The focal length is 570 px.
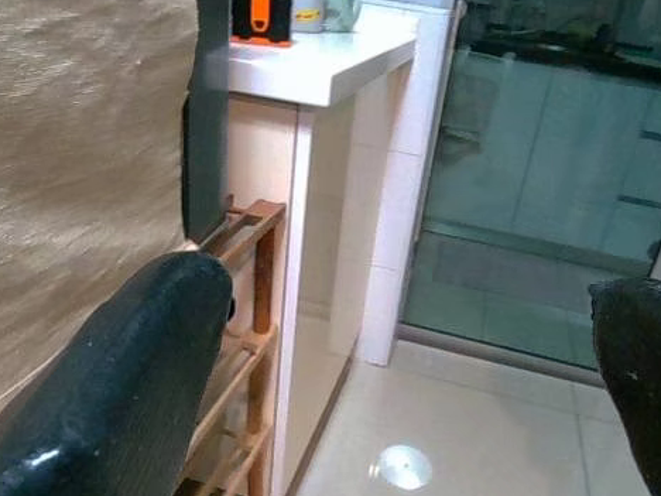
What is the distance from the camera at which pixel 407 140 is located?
1.073 metres

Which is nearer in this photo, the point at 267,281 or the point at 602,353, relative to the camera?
the point at 602,353

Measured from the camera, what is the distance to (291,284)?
0.729 m

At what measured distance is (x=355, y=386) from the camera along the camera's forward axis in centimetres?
122.3

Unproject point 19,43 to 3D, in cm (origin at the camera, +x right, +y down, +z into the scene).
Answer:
(-15.0, -9.9, 28.0)

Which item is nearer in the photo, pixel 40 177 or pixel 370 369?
pixel 40 177

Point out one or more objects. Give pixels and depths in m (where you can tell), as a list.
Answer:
- beige panel (38, 119): 0.303 m
- white counter (324, 55)

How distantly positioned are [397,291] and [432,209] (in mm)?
220

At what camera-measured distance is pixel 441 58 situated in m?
1.011

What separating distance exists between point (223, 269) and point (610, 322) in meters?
0.066

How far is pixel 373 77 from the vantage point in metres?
0.779

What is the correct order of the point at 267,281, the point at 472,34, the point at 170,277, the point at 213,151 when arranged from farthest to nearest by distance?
1. the point at 472,34
2. the point at 267,281
3. the point at 213,151
4. the point at 170,277

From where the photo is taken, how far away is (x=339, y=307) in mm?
988

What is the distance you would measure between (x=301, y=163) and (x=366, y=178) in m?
0.325

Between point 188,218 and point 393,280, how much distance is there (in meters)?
0.749

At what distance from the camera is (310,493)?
99.3 centimetres

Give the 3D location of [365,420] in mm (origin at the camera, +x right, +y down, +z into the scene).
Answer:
(70, 344, 1141)

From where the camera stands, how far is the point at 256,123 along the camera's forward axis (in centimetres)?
64.9
